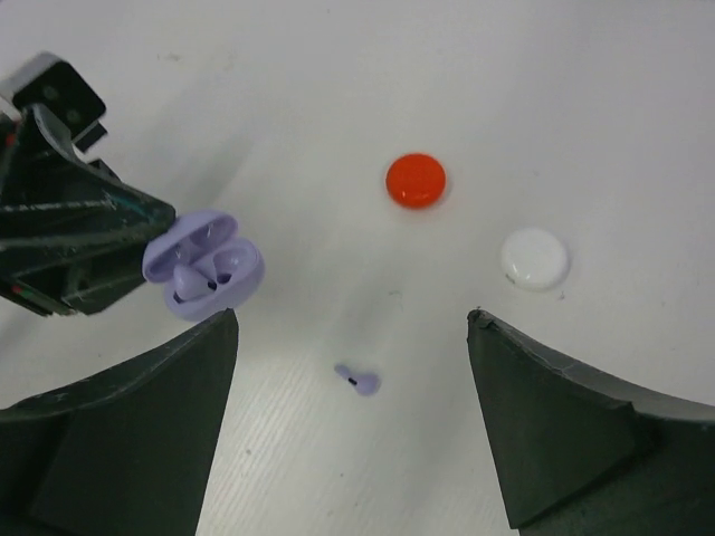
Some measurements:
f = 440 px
<question>So how far away from us is the surface at x=62, y=150 in this picture (cm)?</question>
<answer>21.4 cm.</answer>
<question>Work out which of the surface at x=397, y=500 and the surface at x=196, y=405 is closer to the camera.</question>
<answer>The surface at x=196, y=405.</answer>
<question>Camera-to-surface at x=657, y=518 range (cm)?</question>
<answer>6.2 cm.</answer>
